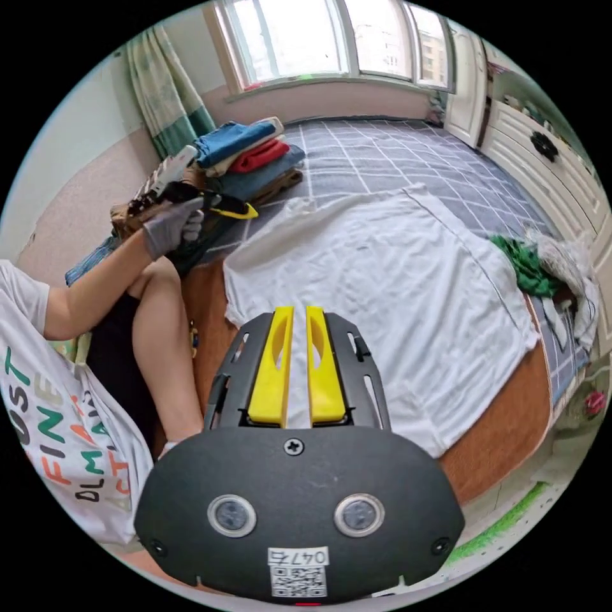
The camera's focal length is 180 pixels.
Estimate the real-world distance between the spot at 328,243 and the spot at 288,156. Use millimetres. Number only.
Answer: 453
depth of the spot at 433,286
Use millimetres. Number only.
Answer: 438
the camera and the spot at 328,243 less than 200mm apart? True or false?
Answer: False
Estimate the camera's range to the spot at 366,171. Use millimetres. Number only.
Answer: 705
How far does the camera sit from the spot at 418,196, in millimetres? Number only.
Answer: 596
